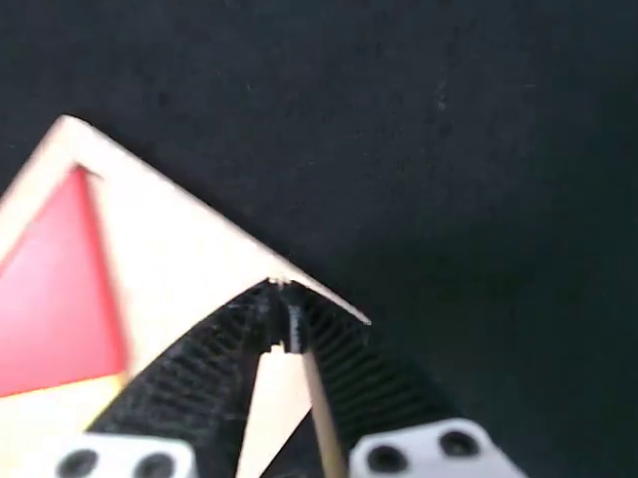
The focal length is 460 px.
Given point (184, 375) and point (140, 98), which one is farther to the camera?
point (140, 98)

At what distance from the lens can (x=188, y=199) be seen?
158 mm

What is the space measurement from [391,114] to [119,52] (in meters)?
0.095

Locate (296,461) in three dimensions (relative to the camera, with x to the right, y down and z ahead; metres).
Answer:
(-0.008, 0.081, 0.172)

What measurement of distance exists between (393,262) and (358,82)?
0.213ft

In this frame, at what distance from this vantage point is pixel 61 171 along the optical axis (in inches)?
6.00

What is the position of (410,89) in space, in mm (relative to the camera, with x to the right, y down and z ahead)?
(32, -53, 165)

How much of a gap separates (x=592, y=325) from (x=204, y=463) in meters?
0.159

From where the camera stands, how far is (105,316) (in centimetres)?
16.0

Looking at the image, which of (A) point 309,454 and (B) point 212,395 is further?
(A) point 309,454

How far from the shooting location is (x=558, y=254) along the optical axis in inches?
6.87

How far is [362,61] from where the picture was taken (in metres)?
0.163

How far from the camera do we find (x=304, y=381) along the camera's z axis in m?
0.169

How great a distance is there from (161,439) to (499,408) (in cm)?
14.0

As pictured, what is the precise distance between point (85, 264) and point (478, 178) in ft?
0.460

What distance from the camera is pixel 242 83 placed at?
159mm

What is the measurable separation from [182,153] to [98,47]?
44 millimetres

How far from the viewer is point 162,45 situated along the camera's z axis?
157 millimetres

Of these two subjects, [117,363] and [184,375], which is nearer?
[184,375]

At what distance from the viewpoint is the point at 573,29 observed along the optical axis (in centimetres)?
16.8

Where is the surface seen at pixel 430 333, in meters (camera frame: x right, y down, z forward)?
(0.041, 0.035, 0.173)
